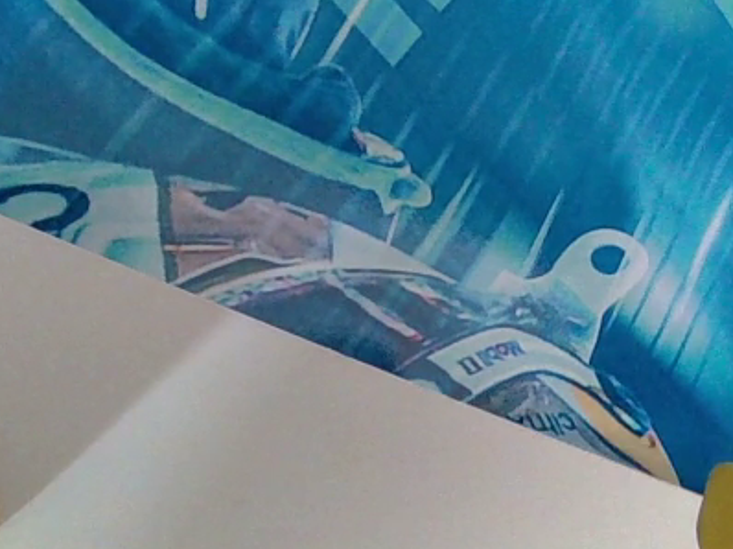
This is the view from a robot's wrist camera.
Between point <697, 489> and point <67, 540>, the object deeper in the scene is point <697, 489>.
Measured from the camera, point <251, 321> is 0.111 meters away.
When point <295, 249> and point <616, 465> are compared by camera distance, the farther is point <616, 465>.
